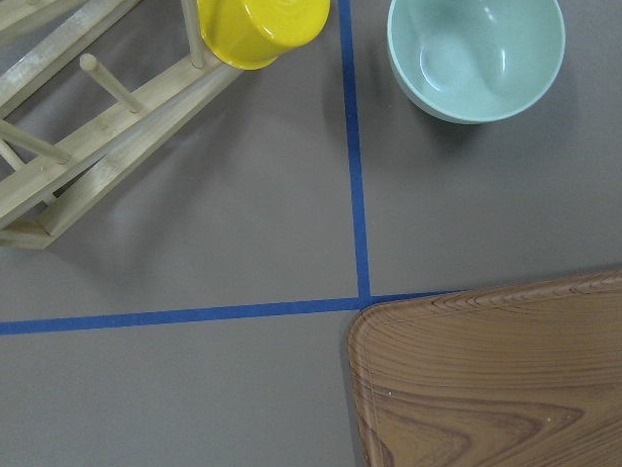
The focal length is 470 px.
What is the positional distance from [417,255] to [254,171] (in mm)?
152

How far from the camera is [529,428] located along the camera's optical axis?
378mm

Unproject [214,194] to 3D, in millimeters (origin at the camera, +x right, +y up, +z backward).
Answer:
(-79, 32, -385)

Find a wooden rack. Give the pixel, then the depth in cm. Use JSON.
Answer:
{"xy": [78, 138], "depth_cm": 30.3}

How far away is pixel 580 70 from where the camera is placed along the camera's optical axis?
410 millimetres

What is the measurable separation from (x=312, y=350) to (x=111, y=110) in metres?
0.232

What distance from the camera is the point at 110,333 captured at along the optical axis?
0.373 metres

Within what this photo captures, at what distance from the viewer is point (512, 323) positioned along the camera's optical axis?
0.382 meters

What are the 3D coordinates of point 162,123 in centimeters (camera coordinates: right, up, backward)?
(-11.7, 8.6, -36.9)

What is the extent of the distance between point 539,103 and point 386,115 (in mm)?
135

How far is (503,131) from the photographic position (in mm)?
403

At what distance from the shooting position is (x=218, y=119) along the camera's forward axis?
389mm

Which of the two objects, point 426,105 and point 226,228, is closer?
point 426,105

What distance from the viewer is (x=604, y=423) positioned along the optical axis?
15.06 inches

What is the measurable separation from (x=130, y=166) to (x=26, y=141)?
0.390 feet

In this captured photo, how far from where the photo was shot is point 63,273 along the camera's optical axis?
374mm

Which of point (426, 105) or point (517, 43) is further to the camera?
point (517, 43)

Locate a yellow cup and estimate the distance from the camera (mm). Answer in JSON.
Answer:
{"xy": [260, 23], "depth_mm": 287}
